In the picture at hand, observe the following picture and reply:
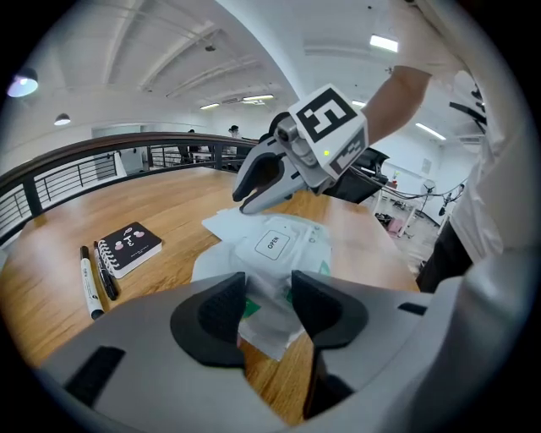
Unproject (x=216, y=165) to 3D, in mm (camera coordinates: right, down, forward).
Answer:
(-472, -431, 1075)

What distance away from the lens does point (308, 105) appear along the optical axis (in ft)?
0.392

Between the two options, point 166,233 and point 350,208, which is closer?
point 166,233

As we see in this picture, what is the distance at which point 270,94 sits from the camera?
375.2 cm

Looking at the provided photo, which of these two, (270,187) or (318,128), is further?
(270,187)

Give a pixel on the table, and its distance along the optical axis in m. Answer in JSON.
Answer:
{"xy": [182, 203], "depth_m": 0.293}

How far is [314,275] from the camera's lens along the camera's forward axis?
8.5 centimetres

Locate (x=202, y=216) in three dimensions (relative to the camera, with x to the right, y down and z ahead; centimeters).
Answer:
(-14.3, 0.7, 25.8)

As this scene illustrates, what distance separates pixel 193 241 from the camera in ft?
0.618

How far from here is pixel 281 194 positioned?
0.166 m

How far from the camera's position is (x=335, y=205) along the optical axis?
0.455m

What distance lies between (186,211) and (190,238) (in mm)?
103

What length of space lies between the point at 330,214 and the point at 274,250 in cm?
28.9

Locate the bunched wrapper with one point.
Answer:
[266,296]

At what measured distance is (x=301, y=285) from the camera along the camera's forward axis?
8.3 centimetres

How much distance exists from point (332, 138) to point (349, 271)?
188mm

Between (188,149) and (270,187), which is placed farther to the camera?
(188,149)

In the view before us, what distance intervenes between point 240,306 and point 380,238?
1.197 feet

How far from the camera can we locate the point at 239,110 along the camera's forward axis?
4532 mm
